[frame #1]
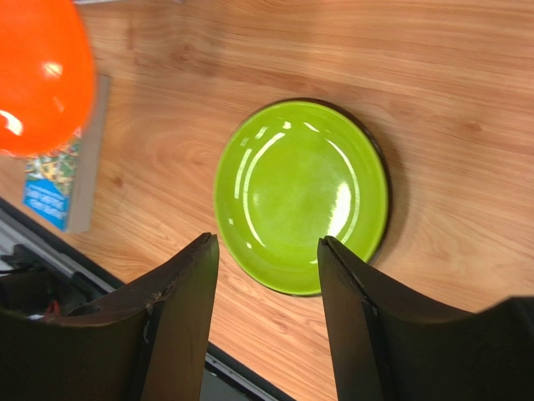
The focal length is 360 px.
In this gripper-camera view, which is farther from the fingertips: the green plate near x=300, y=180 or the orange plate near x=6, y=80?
orange plate
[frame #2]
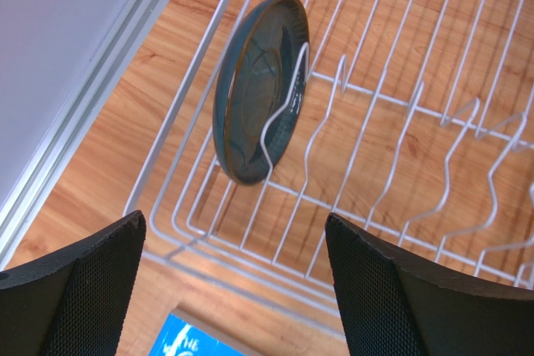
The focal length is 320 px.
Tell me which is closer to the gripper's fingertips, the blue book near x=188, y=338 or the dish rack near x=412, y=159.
blue book
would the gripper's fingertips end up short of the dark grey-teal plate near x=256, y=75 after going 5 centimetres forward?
yes
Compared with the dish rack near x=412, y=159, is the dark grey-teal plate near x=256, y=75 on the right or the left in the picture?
left
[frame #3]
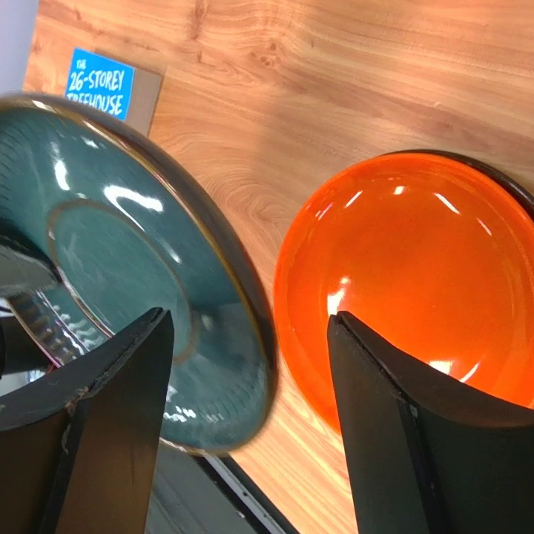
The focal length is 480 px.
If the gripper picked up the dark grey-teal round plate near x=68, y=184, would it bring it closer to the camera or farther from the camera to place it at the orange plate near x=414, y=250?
farther
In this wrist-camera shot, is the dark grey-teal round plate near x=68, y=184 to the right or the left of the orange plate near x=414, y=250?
left
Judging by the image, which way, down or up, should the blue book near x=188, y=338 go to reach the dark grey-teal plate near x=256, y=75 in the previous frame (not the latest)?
up
